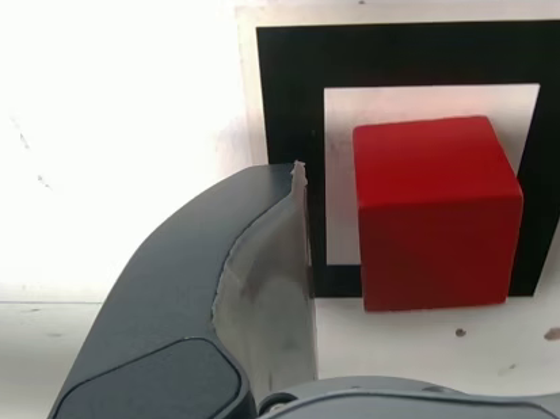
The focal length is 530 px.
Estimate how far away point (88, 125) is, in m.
0.163
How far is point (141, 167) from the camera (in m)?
0.173
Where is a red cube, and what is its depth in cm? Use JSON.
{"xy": [440, 193], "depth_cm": 13.2}
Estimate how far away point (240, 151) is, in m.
0.167
